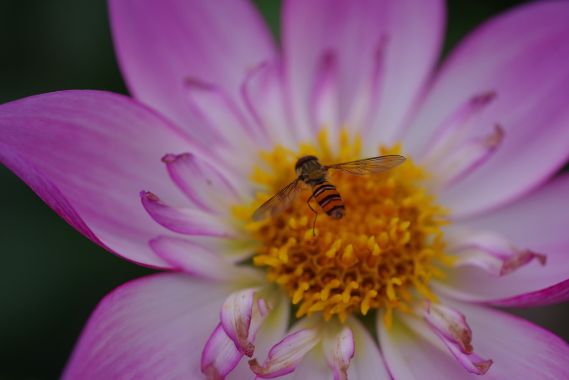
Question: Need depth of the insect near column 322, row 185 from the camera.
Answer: The distance between the lens and the insect near column 322, row 185 is 9.0cm.

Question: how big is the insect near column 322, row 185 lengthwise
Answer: The physical length of the insect near column 322, row 185 comes to roughly 1.8cm.

